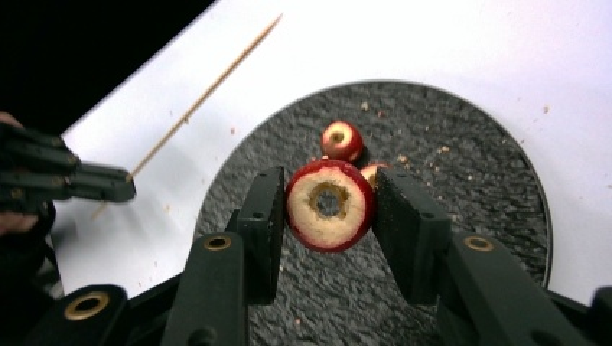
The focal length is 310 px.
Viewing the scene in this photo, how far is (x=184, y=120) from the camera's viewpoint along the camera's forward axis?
1.133ft

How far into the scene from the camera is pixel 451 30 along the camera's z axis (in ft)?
0.852

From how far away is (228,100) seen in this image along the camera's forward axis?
0.333m

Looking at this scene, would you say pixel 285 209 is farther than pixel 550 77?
No

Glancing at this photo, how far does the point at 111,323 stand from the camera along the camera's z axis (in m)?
0.051

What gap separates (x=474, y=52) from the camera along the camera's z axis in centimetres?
23.8

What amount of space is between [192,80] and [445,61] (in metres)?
0.287

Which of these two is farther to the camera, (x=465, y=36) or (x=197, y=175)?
(x=197, y=175)

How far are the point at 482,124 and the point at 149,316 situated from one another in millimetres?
188

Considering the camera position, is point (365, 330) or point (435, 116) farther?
point (435, 116)

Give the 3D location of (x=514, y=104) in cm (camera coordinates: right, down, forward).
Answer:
(13.7, -4.4, 20.3)

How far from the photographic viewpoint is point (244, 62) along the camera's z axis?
360 millimetres

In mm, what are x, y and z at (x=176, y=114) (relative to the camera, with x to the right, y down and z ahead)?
(-147, -67, 359)

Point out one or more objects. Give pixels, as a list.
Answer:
- cored red apple slice (329, 203)

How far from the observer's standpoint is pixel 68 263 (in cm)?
29.4

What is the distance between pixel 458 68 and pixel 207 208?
0.216 meters

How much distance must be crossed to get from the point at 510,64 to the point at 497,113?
0.045 metres

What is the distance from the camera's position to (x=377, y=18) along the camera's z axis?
0.307 m
